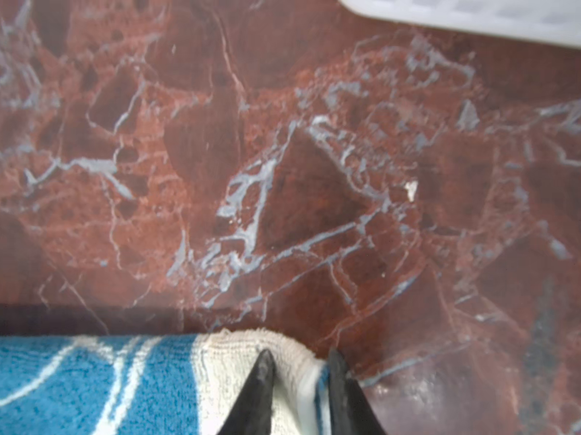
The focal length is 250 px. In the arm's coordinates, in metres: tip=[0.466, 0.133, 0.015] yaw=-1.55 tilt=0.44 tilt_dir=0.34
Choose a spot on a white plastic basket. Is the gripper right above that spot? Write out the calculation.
White plastic basket: at (577, 28)
Going straight down, the gripper lands at: (295, 360)
Offset right in the image ≈ 0.090 m
Offset up in the image ≈ 0.107 m
Image right, in the arm's axes = (cos(yaw), sin(yaw)) = (cos(-1.55), sin(-1.55)) = (0.021, -1.000)
Image up, in the arm's axes = (-sin(yaw), cos(yaw)) = (1.000, 0.021)
Move = offset right × image right + offset up × image up = 0.090 × (0.021, -1.000) + 0.107 × (1.000, 0.021) = (0.109, -0.088) m
Goal = tip + move = (0.466, 0.133) + (0.109, -0.088) = (0.575, 0.045) m
Distance to move = √(0.109² + (-0.088)²) = 0.140 m
Lined up (within 0.02 m)? 0.140 ≥ 0.02, so no
